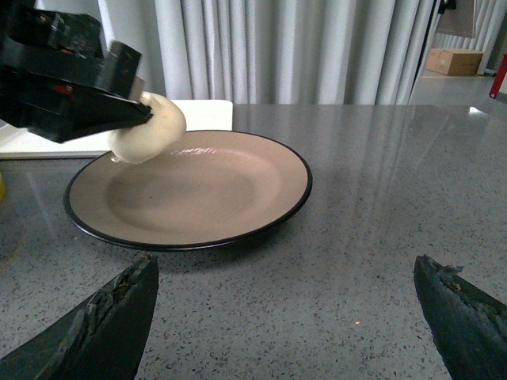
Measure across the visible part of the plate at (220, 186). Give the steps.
Real size ≈ 21.2 cm
Edges: (64, 203), (311, 177)
Size in pixels = √((311 - 64)² + (203 - 177)²) = 248 px
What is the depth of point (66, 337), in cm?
6.4
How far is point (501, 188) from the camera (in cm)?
38.3
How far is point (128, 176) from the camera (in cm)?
32.9
